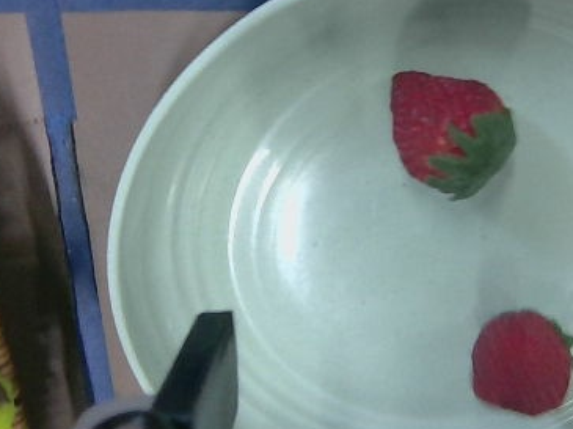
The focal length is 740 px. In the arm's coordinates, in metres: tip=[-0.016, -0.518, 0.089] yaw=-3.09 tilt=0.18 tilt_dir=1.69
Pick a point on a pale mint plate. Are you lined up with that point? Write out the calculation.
Pale mint plate: pixel (267, 200)
Spot straight below the gripper: (405, 204)
Gap right in the image ≈ -0.041 m
Gap up in the image ≈ 0.003 m
Image right, in the arm's axes = (cos(yaw), sin(yaw)) = (cos(-3.09), sin(-3.09)) = (-0.999, -0.052)
Image up, in the arm's axes = (-sin(yaw), cos(yaw)) = (0.052, -0.999)
Move = gap right * image right + gap up * image up = -0.041 * (-0.999, -0.052) + 0.003 * (0.052, -0.999) = (0.041, -0.001) m
New position = tip + move = (-0.016, -0.518) + (0.041, -0.001) = (0.025, -0.519) m
Length of the move = sqrt(0.041^2 + (-0.001)^2) = 0.041 m
Lined up (within 0.02 m)? 0.041 >= 0.02, so no
